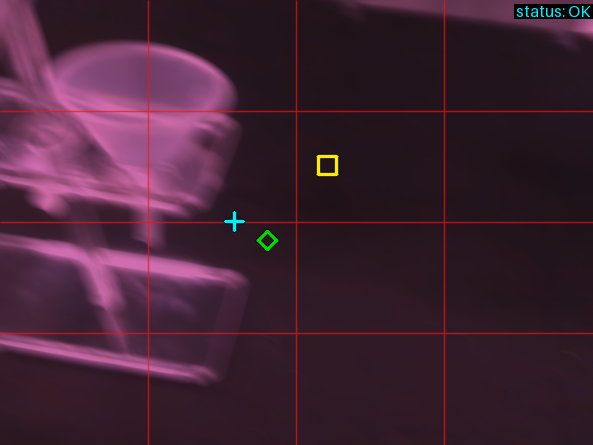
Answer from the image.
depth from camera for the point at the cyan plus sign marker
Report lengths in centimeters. approximately 53 cm
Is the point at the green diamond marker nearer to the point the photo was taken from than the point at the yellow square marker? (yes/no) yes
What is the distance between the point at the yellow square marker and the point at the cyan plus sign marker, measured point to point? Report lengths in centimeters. approximately 12 cm
